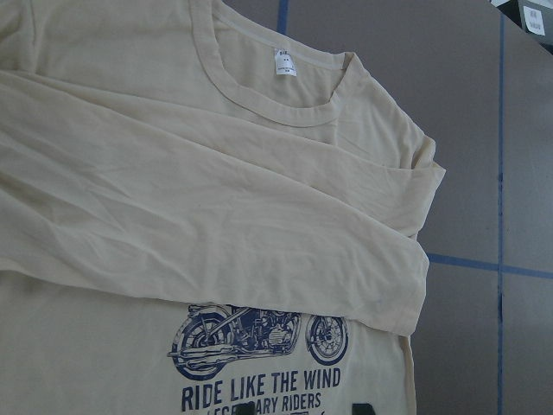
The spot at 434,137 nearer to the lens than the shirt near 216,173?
no

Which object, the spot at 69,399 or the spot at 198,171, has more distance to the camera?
the spot at 198,171

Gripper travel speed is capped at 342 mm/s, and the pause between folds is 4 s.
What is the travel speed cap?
The gripper travel speed is capped at 342 mm/s.

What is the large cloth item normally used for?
It is worn on the upper body as clothing.

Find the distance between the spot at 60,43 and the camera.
~268 mm

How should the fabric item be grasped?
Pinch a fabric edge gently

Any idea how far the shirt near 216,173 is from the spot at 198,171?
~15 mm

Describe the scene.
A cream long-sleeved shirt lies on a grey surface marked with blue lines, its sleeves laid across the front. A dark motorcycle print with lettering shows below the sleeves. A dark object with a white label is partly visible in the top right corner.

